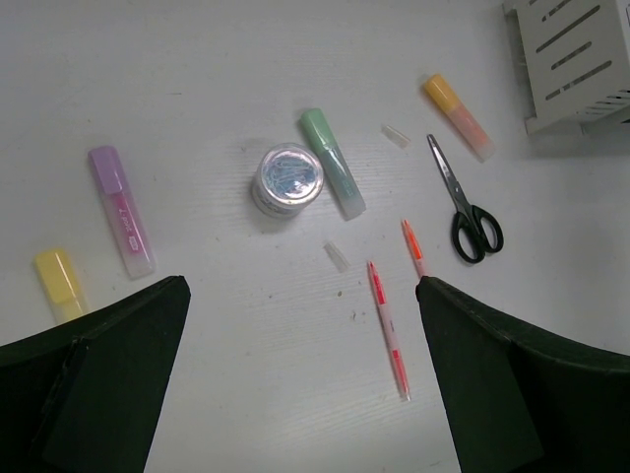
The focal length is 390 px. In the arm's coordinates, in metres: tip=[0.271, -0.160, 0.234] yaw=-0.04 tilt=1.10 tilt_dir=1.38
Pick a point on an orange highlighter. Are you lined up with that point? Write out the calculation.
Orange highlighter: at (438, 89)
Going straight down, the gripper lands at: (243, 302)
Gap right in the picture ≈ 0.211 m
Gap up in the picture ≈ 0.243 m
Picture right, in the arm's axes = (cos(yaw), sin(yaw)) = (cos(-0.04), sin(-0.04)) = (0.999, -0.040)
Picture up, in the arm's axes = (-sin(yaw), cos(yaw)) = (0.040, 0.999)
Move = gap right · picture right + gap up · picture up = 0.211 · (0.999, -0.040) + 0.243 · (0.040, 0.999) = (0.221, 0.234) m
Target = tip + move = (0.271, -0.160) + (0.221, 0.234) = (0.492, 0.074) m
Distance to move = √(0.221² + 0.234²) = 0.322 m
Lined up (within 0.02 m)? 0.322 ≥ 0.02, so no
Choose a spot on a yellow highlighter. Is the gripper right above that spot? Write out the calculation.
Yellow highlighter: at (53, 265)
Going straight down, the gripper lands at: (243, 302)
Gap right in the picture ≈ -0.155 m
Gap up in the picture ≈ 0.027 m
Picture right, in the arm's axes = (cos(yaw), sin(yaw)) = (cos(-0.04), sin(-0.04)) = (0.999, -0.040)
Picture up, in the arm's axes = (-sin(yaw), cos(yaw)) = (0.040, 0.999)
Move = gap right · picture right + gap up · picture up = -0.155 · (0.999, -0.040) + 0.027 · (0.040, 0.999) = (-0.154, 0.033) m
Target = tip + move = (0.271, -0.160) + (-0.154, 0.033) = (0.117, -0.127) m
Distance to move = √((-0.154)² + 0.033²) = 0.157 m
Lined up (within 0.02 m)? 0.157 ≥ 0.02, so no
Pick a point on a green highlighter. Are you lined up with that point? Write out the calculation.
Green highlighter: at (316, 127)
Going straight down, the gripper lands at: (243, 302)
Gap right in the picture ≈ 0.065 m
Gap up in the picture ≈ 0.175 m
Picture right, in the arm's axes = (cos(yaw), sin(yaw)) = (cos(-0.04), sin(-0.04)) = (0.999, -0.040)
Picture up, in the arm's axes = (-sin(yaw), cos(yaw)) = (0.040, 0.999)
Move = gap right · picture right + gap up · picture up = 0.065 · (0.999, -0.040) + 0.175 · (0.040, 0.999) = (0.072, 0.172) m
Target = tip + move = (0.271, -0.160) + (0.072, 0.172) = (0.343, 0.012) m
Distance to move = √(0.072² + 0.172²) = 0.186 m
Lined up (within 0.02 m)? 0.186 ≥ 0.02, so no
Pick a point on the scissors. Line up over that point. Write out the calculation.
Scissors: at (469, 217)
Going straight down, the gripper lands at: (243, 302)
Gap right in the picture ≈ 0.252 m
Gap up in the picture ≈ 0.098 m
Picture right, in the arm's axes = (cos(yaw), sin(yaw)) = (cos(-0.04), sin(-0.04)) = (0.999, -0.040)
Picture up, in the arm's axes = (-sin(yaw), cos(yaw)) = (0.040, 0.999)
Move = gap right · picture right + gap up · picture up = 0.252 · (0.999, -0.040) + 0.098 · (0.040, 0.999) = (0.256, 0.088) m
Target = tip + move = (0.271, -0.160) + (0.256, 0.088) = (0.527, -0.072) m
Distance to move = √(0.256² + 0.088²) = 0.271 m
Lined up before moving (within 0.02 m)? 0.271 ≥ 0.02, so no
